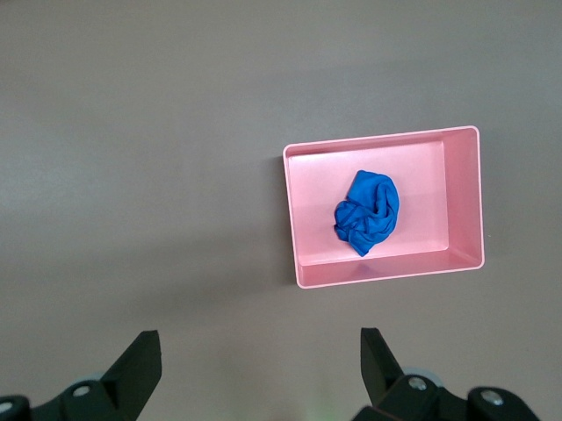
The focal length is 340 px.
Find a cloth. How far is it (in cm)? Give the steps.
Position in the image: (365, 217)
Opposite edges: (349, 243), (389, 178)
Apparent size = sqrt((389 - 349)^2 + (243 - 178)^2) = 76 px
Actual size ≈ 14.0 cm
Depth = focal length * actual size / apparent size = 340 * 14.0 / 76 = 62.6 cm
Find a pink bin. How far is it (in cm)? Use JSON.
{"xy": [432, 166], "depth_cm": 65.1}
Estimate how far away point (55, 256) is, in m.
0.662
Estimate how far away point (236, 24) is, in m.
0.618
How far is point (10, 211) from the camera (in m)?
0.650
